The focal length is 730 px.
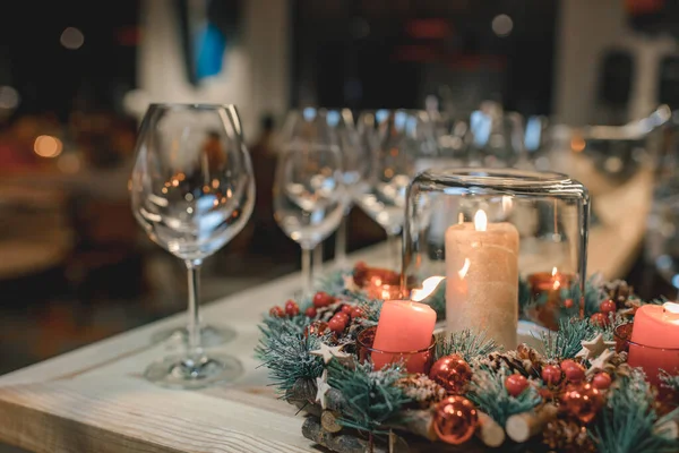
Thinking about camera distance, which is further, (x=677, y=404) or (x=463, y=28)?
(x=463, y=28)

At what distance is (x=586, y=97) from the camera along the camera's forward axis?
510 centimetres

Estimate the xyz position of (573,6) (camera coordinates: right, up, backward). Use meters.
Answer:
(1.62, 1.52, -5.07)

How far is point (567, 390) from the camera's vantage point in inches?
17.9

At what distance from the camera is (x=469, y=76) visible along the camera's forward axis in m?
5.92

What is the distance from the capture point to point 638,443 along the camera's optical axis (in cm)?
42

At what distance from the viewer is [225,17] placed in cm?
602

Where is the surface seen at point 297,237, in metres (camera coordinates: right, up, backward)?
(-0.05, -0.01, -0.92)

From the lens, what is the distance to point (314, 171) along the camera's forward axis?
91 centimetres

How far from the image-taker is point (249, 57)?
5992mm

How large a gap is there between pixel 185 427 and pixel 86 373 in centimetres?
17

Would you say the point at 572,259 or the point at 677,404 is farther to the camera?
the point at 572,259

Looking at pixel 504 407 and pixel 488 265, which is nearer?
pixel 504 407

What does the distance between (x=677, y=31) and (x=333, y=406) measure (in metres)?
4.48

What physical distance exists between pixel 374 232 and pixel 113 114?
296 cm

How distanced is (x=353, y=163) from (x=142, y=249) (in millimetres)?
3152

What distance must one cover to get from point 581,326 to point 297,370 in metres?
0.22

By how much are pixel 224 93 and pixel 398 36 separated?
1.51 meters

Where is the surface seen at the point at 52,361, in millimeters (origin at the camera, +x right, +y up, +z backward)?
(-283, -133, -723)

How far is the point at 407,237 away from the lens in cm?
68

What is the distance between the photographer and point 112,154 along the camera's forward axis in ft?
12.1

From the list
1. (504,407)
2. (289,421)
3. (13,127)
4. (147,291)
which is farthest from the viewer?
(13,127)

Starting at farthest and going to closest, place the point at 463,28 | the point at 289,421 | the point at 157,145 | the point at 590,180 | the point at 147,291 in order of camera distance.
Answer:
1. the point at 463,28
2. the point at 147,291
3. the point at 590,180
4. the point at 157,145
5. the point at 289,421
